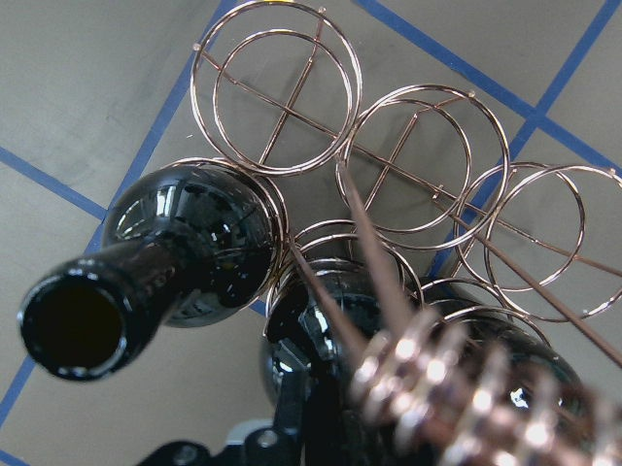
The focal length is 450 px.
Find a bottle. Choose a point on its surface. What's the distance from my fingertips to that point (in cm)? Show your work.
Where the fingertips would meet: at (347, 398), depth ≈ 16.0 cm
Bottle: at (192, 243), depth ≈ 17.6 cm
Ahead = object depth − fingertip depth = 17.6 − 16.0 = 1.6 cm
Right of the fingertips ≈ -5.9 cm
Down from the fingertips ≈ -5.5 cm
Straight-line distance = √(ahead² + right² + down²) = √(1.6² + (-5.9)² + (-5.5)²) = 8.2 cm
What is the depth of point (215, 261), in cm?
17.9
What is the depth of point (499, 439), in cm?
10.9
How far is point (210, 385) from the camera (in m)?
0.377
